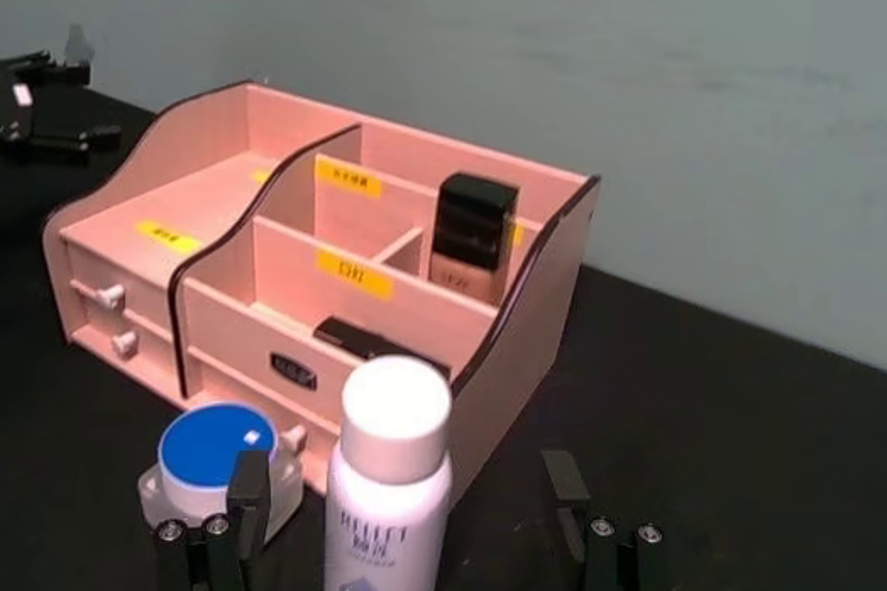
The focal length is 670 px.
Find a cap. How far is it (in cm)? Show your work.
Pixel: (398, 400)
Edges: (392, 483), (399, 357)
Apparent span = sqrt((399 - 392)**2 + (483 - 357)**2) = 126 px
True span ~ 4.0 cm
Depth = focal length * true span / apparent span = 670 * 4.0 / 126 = 21.3 cm
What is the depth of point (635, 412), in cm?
41.8
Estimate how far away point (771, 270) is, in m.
0.499
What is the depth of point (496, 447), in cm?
38.9
